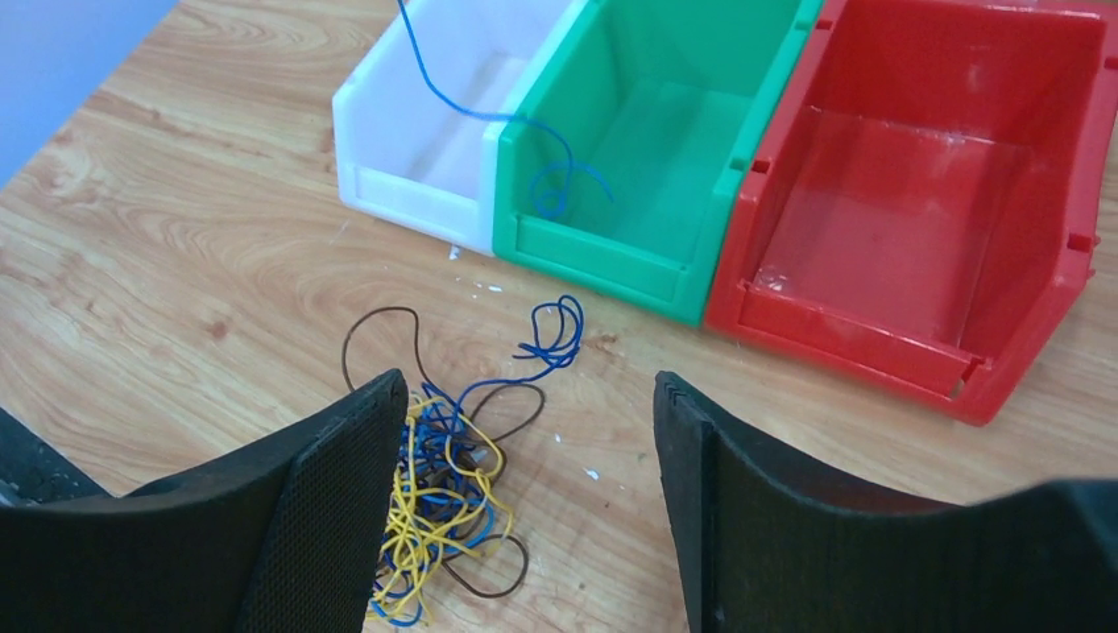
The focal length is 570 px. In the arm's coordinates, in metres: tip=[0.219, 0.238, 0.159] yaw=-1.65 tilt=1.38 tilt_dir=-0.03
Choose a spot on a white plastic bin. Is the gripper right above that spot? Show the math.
White plastic bin: pixel (417, 150)
Spot straight below the gripper: (616, 496)
Gap right in the image ≈ -0.127 m
Gap up in the image ≈ 0.237 m
Image right, in the arm's axes = (cos(yaw), sin(yaw)) = (cos(-1.65), sin(-1.65)) = (-0.079, -0.997)
Image up, in the arm's axes = (-sin(yaw), cos(yaw)) = (0.997, -0.079)
Move = gap right · image right + gap up · image up = -0.127 · (-0.079, -0.997) + 0.237 · (0.997, -0.079) = (0.246, 0.108) m
New position = tip + move = (0.219, 0.238) + (0.246, 0.108) = (0.465, 0.346) m
Distance to move = √(0.246² + 0.108²) = 0.269 m
Lined up (within 0.02 m)? 0.269 ≥ 0.02, so no
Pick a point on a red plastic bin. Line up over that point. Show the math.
Red plastic bin: pixel (906, 271)
Spot straight below the gripper: (616, 496)
Gap right in the image ≈ 0.153 m
Gap up in the image ≈ 0.102 m
Image right, in the arm's axes = (cos(yaw), sin(yaw)) = (cos(-1.65), sin(-1.65)) = (-0.079, -0.997)
Image up, in the arm's axes = (-sin(yaw), cos(yaw)) = (0.997, -0.079)
Move = gap right · image right + gap up · image up = 0.153 · (-0.079, -0.997) + 0.102 · (0.997, -0.079) = (0.090, -0.161) m
New position = tip + move = (0.219, 0.238) + (0.090, -0.161) = (0.309, 0.077) m
Distance to move = √(0.090² + (-0.161)²) = 0.184 m
Lined up before moving (within 0.02 m)? 0.184 ≥ 0.02, so no
